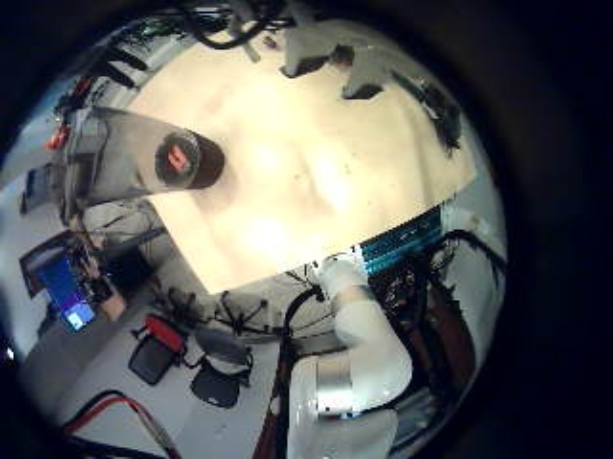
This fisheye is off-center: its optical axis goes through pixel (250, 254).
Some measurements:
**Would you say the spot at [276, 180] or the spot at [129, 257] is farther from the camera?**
The spot at [129, 257]

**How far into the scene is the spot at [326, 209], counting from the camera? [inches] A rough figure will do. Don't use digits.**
Ten inches

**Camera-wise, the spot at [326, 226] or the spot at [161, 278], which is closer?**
The spot at [326, 226]

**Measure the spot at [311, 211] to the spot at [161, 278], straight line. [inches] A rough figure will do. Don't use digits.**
Eighty inches

